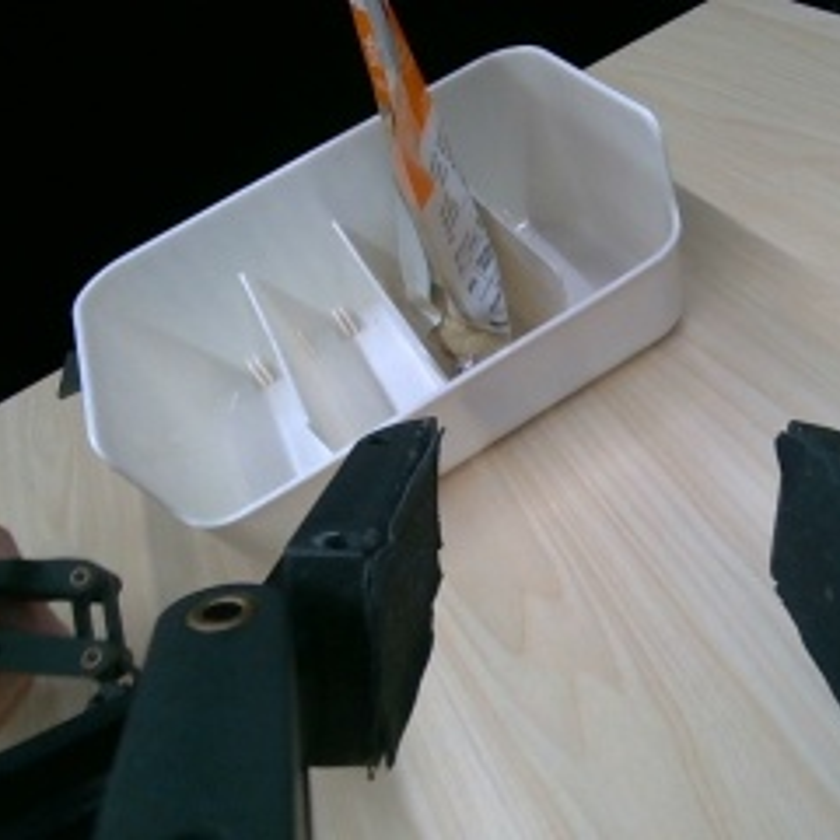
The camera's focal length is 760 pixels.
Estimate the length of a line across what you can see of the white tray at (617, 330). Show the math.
Actual size: about 23.1 cm
Edges: (106, 463), (663, 153)
Size in pixels = sqrt((663 - 106)^2 + (463 - 153)^2) = 637 px
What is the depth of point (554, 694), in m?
0.249
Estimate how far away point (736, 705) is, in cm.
23.0
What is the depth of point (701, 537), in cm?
26.9
